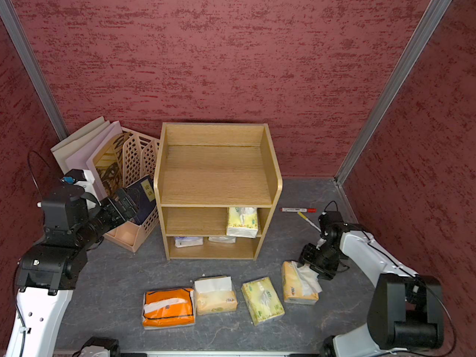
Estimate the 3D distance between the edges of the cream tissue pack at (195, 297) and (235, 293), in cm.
12.8
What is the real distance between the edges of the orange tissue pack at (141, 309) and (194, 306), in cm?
15.6
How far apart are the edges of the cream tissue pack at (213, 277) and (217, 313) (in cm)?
11.0
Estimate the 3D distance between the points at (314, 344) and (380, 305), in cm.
40.6
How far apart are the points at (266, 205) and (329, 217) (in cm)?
18.9
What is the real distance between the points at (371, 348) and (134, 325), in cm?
62.7
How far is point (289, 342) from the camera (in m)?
0.805
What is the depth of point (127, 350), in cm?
79.4
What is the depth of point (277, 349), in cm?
79.3
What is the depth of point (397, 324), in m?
0.455
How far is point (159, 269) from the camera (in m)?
0.951
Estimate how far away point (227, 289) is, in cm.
84.7
